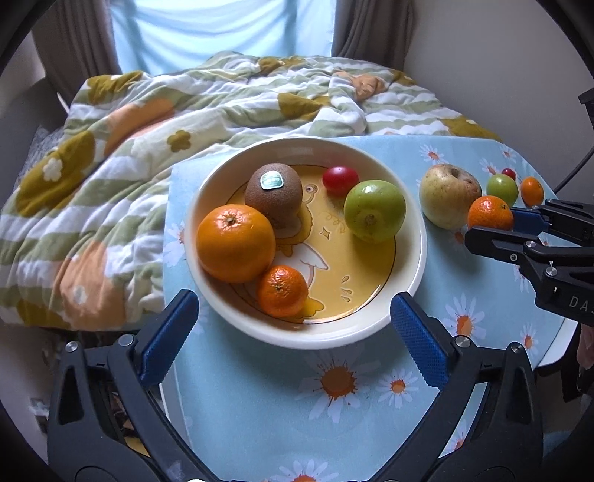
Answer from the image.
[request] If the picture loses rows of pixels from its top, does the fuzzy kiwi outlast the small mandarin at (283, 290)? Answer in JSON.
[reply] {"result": "no"}
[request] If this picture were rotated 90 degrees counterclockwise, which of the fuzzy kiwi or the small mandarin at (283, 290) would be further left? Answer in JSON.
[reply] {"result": "the fuzzy kiwi"}
